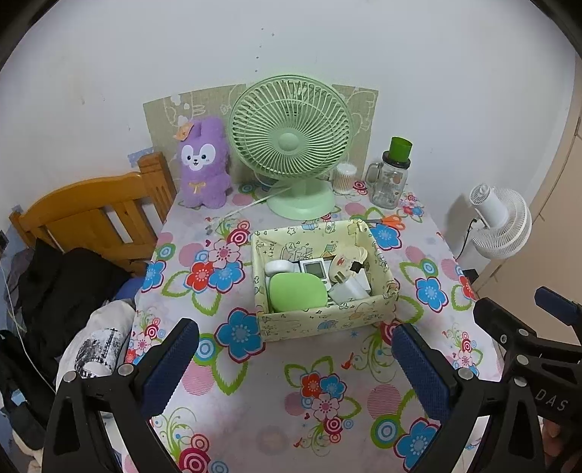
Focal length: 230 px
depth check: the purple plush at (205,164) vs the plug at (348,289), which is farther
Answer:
Looks like the purple plush.
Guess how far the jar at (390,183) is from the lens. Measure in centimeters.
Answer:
52.2 cm from the camera.
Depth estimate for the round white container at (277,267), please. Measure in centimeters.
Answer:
Close to 37.9 cm.
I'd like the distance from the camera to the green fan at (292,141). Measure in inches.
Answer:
Around 14.1 in.
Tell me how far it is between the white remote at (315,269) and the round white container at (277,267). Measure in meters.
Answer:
I get 0.071 m.
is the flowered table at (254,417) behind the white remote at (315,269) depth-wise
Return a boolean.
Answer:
false
